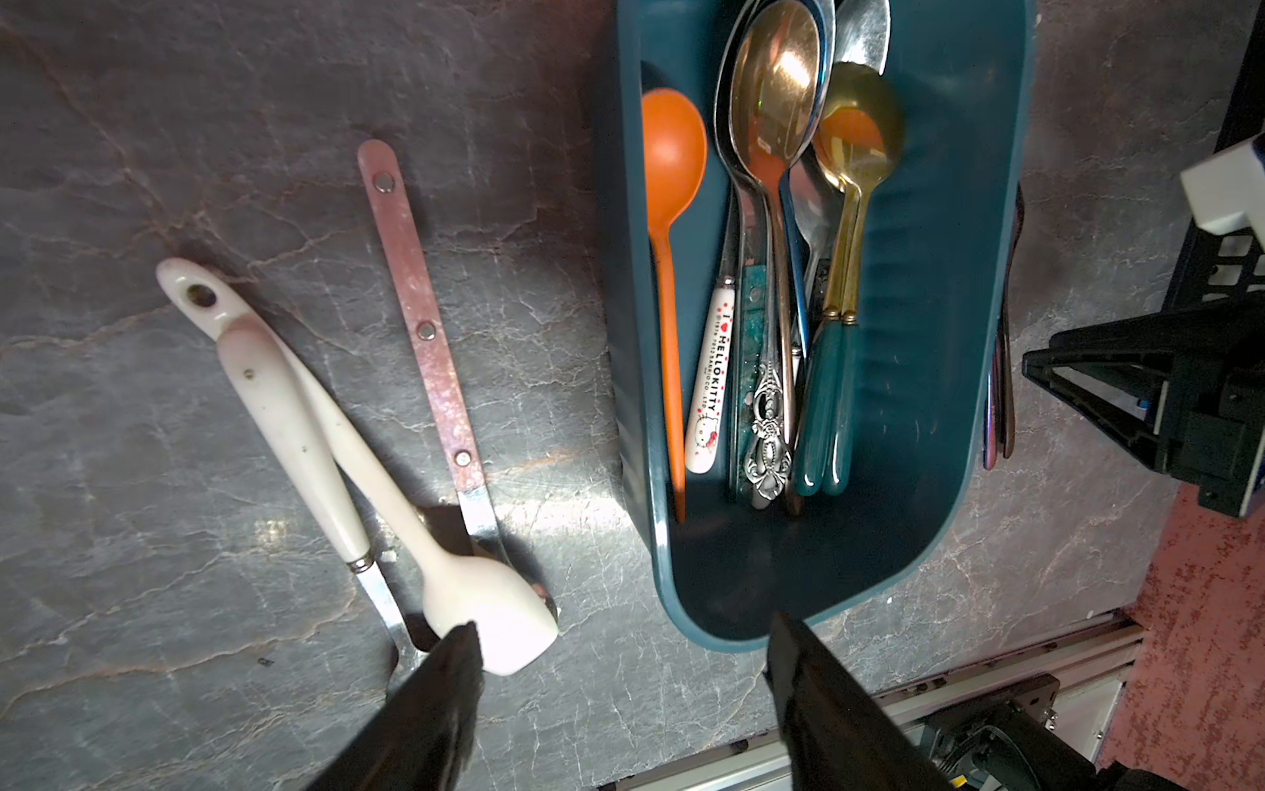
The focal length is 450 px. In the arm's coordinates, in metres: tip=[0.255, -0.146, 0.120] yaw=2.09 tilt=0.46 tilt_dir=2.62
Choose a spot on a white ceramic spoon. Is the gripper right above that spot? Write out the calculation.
White ceramic spoon: pixel (472, 588)
Spot straight below the gripper: (529, 459)
Offset right in the picture: about -0.028 m
Offset up in the picture: about -0.035 m
Picture right, in the arm's axes = (cos(yaw), sin(yaw)) = (cos(2.09), sin(2.09)) = (-0.496, 0.868)
Picture up, in the arm's axes = (-sin(yaw), cos(yaw)) = (-0.868, -0.496)
Move = offset right * picture right + offset up * picture up = -0.028 * (-0.496, 0.868) + (-0.035) * (-0.868, -0.496) = (0.044, -0.007) m
Target = tip + move = (0.255, -0.146) + (0.044, -0.007) = (0.299, -0.153) m
Distance to move = sqrt(0.044^2 + (-0.007)^2) = 0.045 m
Lined up (within 0.02 m)? 0.045 >= 0.02, so no
